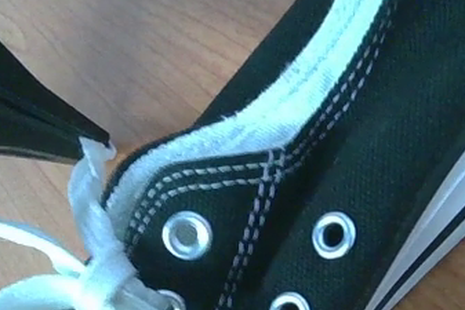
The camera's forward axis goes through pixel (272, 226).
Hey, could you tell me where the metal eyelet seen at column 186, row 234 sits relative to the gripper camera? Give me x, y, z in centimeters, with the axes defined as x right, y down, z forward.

[-1.7, 0.2, 10.9]

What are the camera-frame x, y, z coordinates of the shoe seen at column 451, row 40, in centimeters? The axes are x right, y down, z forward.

[3.2, -3.3, 9.6]

